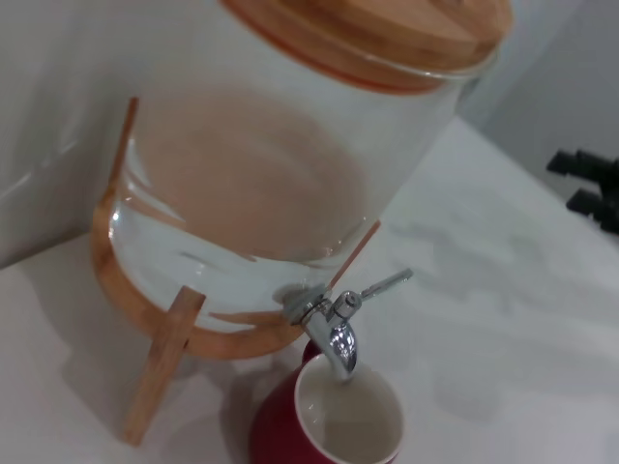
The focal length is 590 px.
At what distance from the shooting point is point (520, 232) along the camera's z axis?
2.224ft

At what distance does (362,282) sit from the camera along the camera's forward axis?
1.734 feet

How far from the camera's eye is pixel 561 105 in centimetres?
104.0

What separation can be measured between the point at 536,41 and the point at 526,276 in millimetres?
516

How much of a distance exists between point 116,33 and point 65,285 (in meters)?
0.189

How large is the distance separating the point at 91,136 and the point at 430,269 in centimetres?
34.2

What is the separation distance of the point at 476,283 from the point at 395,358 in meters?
0.150

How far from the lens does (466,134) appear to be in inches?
30.60

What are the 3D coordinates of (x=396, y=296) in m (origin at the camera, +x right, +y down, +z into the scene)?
(0.083, 0.056, 0.533)

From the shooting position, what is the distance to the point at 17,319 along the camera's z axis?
0.386m

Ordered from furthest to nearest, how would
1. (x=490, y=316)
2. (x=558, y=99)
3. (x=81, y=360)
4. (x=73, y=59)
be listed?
(x=558, y=99) → (x=490, y=316) → (x=81, y=360) → (x=73, y=59)

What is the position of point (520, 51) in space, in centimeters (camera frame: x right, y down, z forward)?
(35.2, -29.8, 96.5)

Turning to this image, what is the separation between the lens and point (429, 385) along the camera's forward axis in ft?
1.582

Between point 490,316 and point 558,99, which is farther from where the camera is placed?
point 558,99

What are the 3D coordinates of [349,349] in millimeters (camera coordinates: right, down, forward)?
(26, 65, 335)

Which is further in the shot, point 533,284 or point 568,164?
point 533,284

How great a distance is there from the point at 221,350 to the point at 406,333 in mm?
223

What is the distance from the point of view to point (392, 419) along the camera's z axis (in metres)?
0.379

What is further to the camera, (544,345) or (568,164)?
(544,345)

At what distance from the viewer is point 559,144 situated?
41.92 inches

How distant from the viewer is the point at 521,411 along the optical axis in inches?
19.90

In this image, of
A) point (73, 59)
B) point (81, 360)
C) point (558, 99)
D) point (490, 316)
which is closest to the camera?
point (73, 59)
